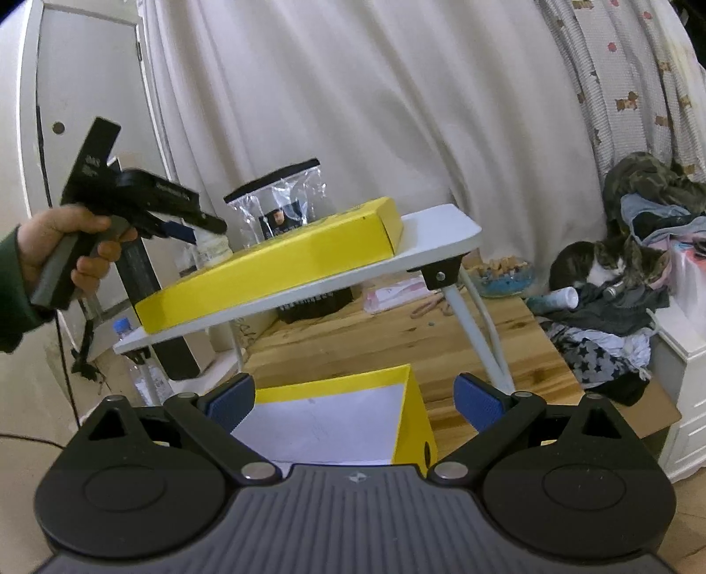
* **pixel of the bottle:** (214, 250)
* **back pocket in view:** NO
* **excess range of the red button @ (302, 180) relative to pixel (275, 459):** not in frame
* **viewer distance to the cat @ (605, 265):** 568 millimetres
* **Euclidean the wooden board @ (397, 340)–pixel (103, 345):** 683 millimetres
